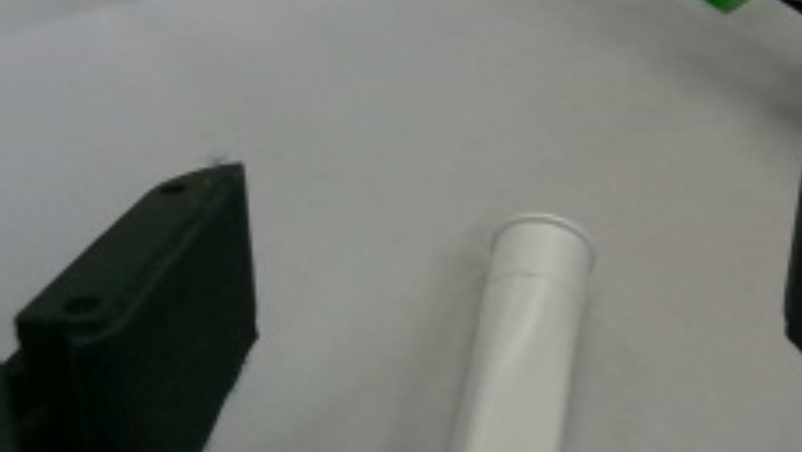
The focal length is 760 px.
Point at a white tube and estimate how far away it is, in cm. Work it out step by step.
Pixel: (513, 401)
Opposite edges: (467, 390), (567, 406)
Apparent span = sqrt((567 - 467)^2 + (406 - 390)^2) = 101 px
Physical span ≈ 2.1 cm
Depth = focal length * physical span / apparent span = 760 * 2.1 / 101 = 15.8 cm
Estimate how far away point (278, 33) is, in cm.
24.3
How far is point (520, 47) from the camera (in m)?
0.277
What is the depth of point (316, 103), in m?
0.226
